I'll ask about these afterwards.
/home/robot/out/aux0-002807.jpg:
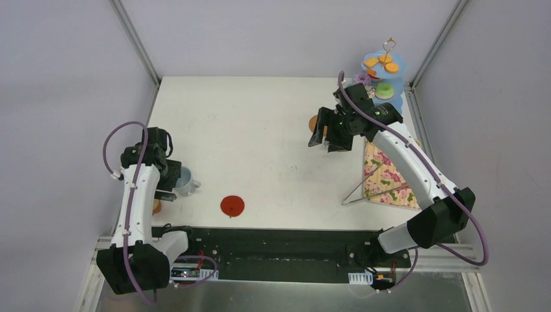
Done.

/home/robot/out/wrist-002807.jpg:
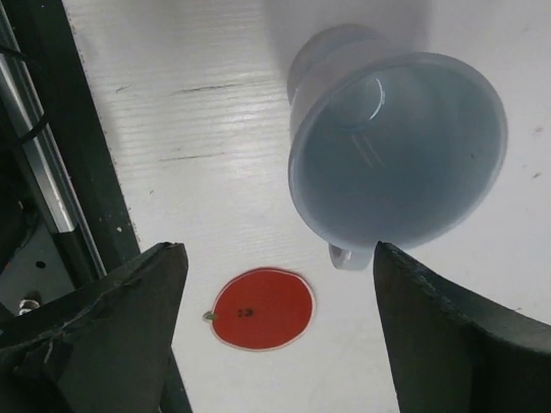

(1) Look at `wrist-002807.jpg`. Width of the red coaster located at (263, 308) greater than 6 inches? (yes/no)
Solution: no
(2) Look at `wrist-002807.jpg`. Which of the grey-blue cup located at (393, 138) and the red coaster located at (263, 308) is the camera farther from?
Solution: red coaster
